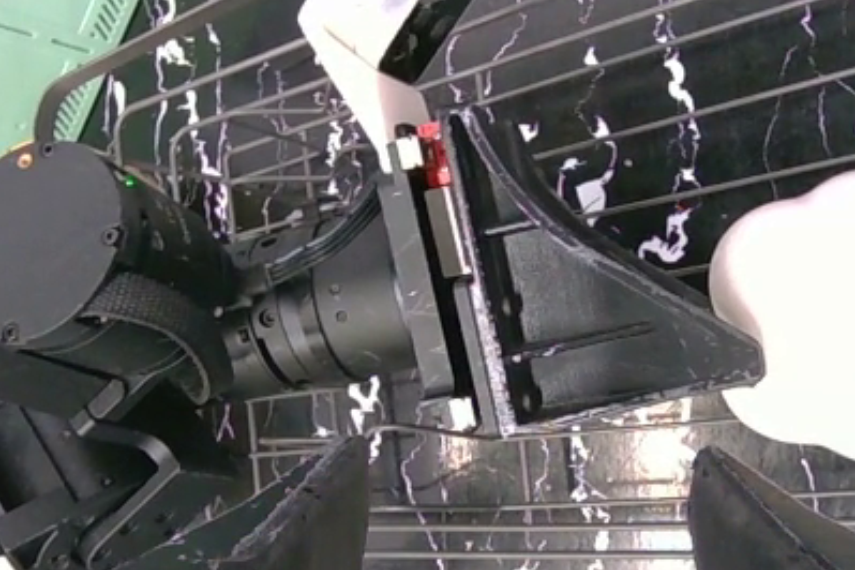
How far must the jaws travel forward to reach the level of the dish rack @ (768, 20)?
238 millimetres
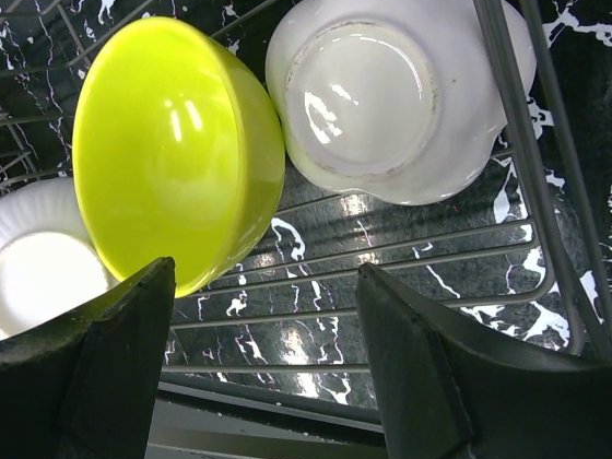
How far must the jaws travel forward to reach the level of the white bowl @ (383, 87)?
35 millimetres
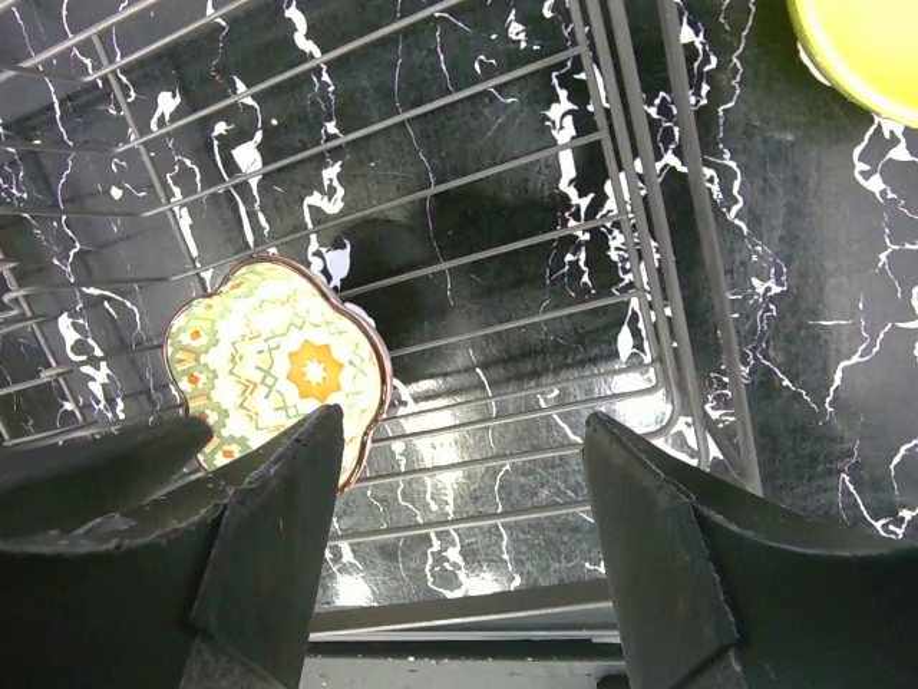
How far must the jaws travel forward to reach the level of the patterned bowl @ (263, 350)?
81 millimetres
